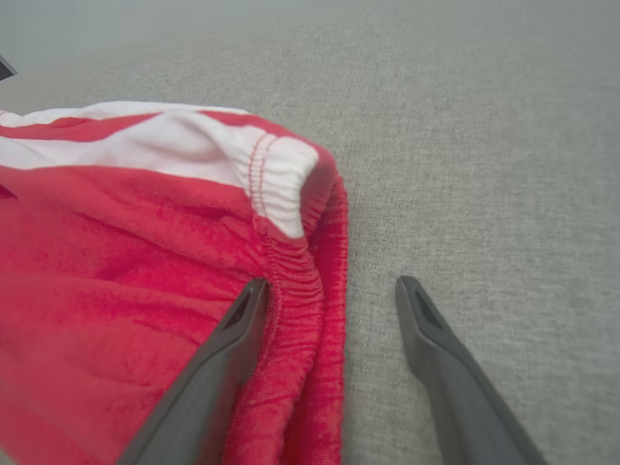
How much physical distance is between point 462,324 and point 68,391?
0.123m

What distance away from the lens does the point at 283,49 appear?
0.219m

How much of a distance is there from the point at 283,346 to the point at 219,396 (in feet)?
0.091

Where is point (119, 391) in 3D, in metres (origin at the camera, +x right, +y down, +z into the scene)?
(-0.058, 0.048, 0.095)

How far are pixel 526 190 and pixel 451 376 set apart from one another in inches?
2.88

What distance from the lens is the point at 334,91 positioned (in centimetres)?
16.8

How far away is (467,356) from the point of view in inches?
2.77

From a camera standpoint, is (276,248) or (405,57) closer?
(276,248)

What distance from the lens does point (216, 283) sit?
0.372ft

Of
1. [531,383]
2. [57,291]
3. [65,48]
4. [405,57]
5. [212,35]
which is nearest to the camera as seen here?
[531,383]

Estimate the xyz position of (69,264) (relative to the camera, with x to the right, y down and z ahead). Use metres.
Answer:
(-0.098, 0.013, 0.132)

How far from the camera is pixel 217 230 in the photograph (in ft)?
0.375

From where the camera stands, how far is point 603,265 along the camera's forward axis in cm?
8.4

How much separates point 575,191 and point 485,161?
1.20 inches

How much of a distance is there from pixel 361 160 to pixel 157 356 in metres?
0.103

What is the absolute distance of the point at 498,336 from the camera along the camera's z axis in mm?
82

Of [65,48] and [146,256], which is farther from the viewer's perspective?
[65,48]

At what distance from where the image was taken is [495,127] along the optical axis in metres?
0.125

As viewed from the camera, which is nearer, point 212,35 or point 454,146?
point 454,146

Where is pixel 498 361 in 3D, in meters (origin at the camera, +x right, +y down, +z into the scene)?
(0.050, 0.034, 0.078)

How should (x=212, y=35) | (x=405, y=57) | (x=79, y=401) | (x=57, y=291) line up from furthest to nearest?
(x=212, y=35) > (x=405, y=57) > (x=57, y=291) > (x=79, y=401)

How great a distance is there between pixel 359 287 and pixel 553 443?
6.2 centimetres

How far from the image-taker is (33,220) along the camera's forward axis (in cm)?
14.1
